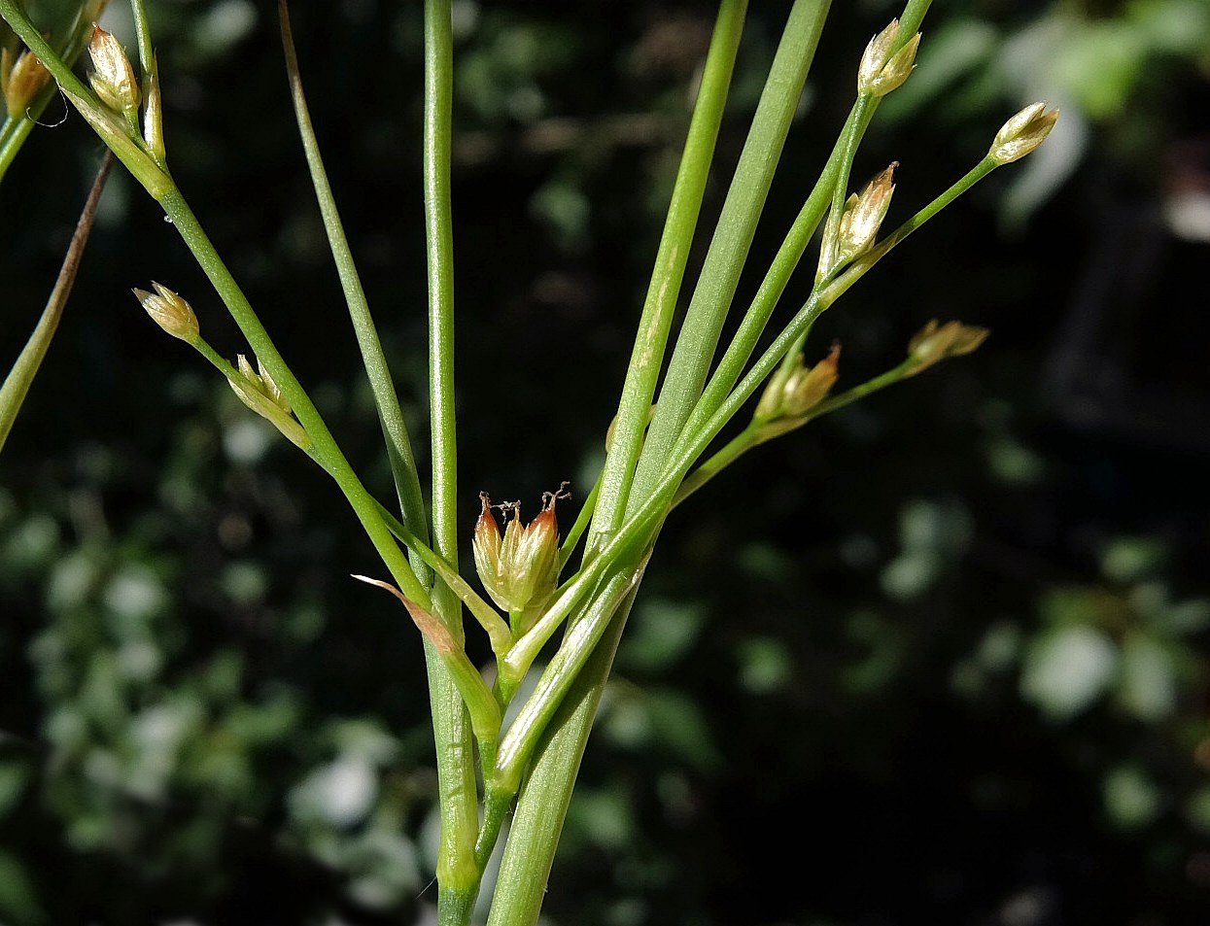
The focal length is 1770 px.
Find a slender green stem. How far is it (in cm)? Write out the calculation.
Position in the image: (705, 434)
Endpoints: (501, 668), (987, 158)
Size in the image = sqrt((987 - 501)^2 + (668 - 158)^2) = 704 px
True size: about 2.6 cm
Depth = focal length * true size / size in the image = 1770 * 2.6 / 704 = 6.5 cm
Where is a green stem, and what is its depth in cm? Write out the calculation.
Position in the image: (291, 392)
Endpoints: (167, 195), (425, 605)
Size in the image = sqrt((425 - 167)^2 + (605 - 195)^2) = 484 px
True size: about 1.8 cm
Depth = focal length * true size / size in the image = 1770 * 1.8 / 484 = 6.6 cm
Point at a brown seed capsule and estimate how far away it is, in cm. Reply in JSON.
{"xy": [518, 556], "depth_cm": 6.7}
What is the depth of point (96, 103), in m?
0.067
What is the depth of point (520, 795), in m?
0.069
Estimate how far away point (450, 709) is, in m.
0.069
